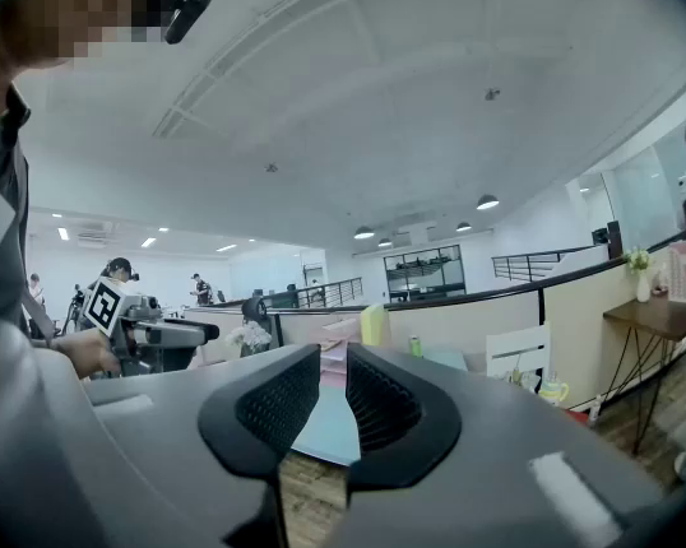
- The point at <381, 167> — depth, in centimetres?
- Approximately 387.1 centimetres.
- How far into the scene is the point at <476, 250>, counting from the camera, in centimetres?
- It's roughly 627.1 centimetres from the lens.
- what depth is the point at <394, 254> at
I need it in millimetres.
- The depth is 7320 millimetres.
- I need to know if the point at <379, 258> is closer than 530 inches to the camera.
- Yes.
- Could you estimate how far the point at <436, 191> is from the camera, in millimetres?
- Estimated at 5208 millimetres.
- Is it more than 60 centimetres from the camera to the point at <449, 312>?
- Yes.
